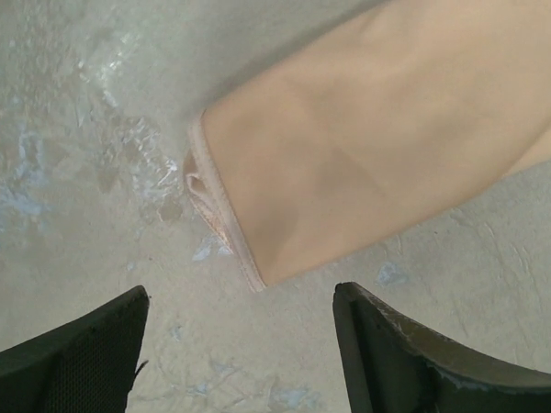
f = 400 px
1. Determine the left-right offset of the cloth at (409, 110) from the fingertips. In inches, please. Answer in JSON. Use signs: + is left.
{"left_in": -2.6}
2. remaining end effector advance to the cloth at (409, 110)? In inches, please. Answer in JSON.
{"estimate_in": 2.4}
